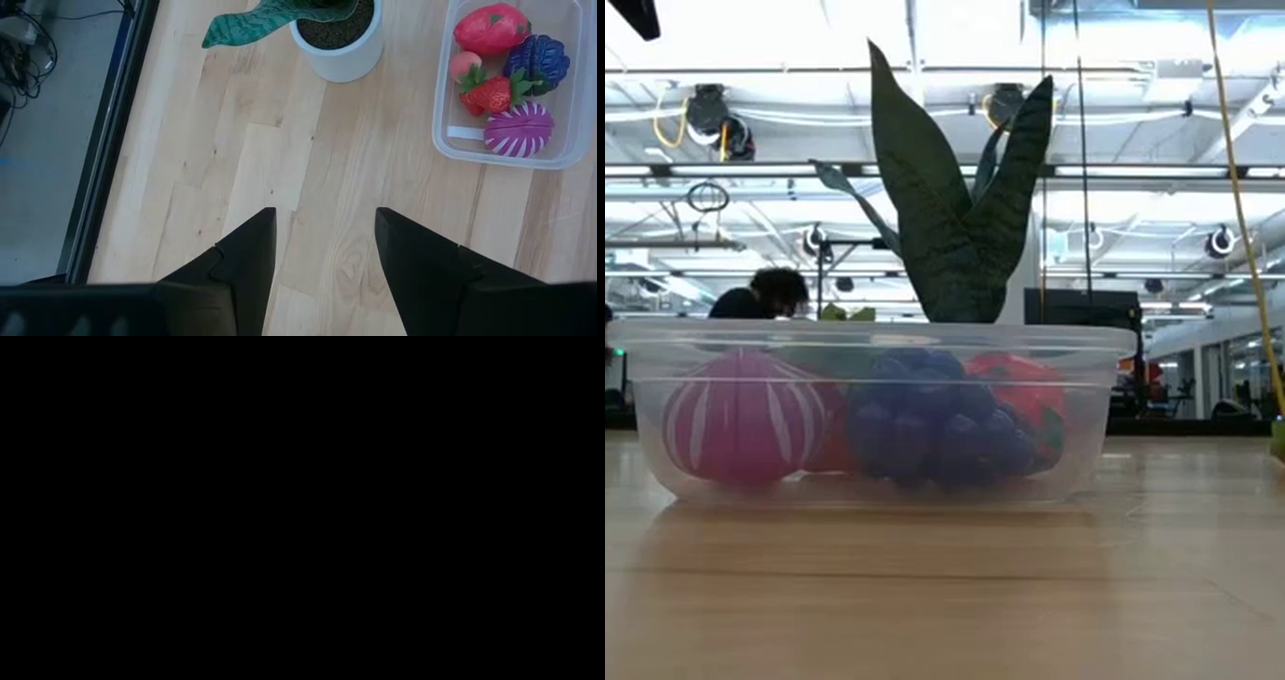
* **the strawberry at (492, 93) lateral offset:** Right by 16.6cm.
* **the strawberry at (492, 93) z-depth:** 27.7cm.
